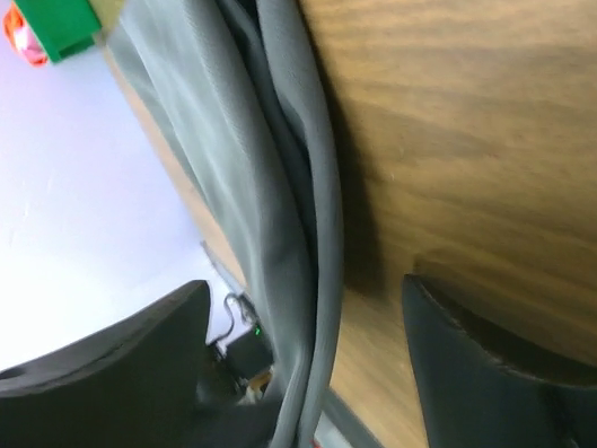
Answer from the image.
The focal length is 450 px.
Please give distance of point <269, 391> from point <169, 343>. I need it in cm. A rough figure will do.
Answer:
Approx. 10 cm
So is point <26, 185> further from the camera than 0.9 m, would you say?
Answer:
Nope
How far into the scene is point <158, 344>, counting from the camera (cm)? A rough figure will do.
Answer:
Approx. 10 cm
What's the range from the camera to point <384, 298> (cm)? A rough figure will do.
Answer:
Approx. 19 cm
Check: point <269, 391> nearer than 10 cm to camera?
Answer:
Nope
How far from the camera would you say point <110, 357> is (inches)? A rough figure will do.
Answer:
Approx. 3 in
